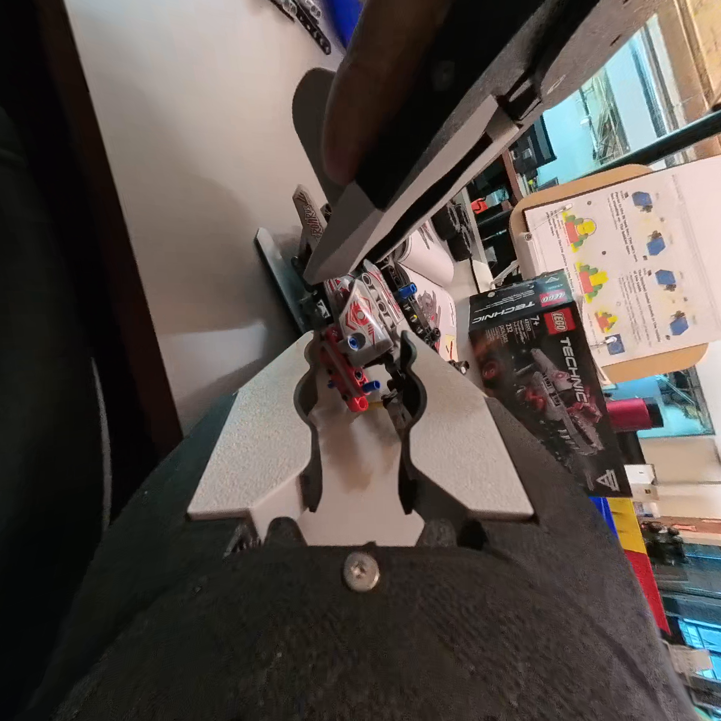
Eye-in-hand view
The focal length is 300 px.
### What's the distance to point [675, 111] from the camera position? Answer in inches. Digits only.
169.0

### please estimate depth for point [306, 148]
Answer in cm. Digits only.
11.8

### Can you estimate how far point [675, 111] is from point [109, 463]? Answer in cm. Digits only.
713.9

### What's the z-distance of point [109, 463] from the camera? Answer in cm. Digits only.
10.2

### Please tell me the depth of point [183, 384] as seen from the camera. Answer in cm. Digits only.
12.6

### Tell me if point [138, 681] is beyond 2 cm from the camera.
Yes

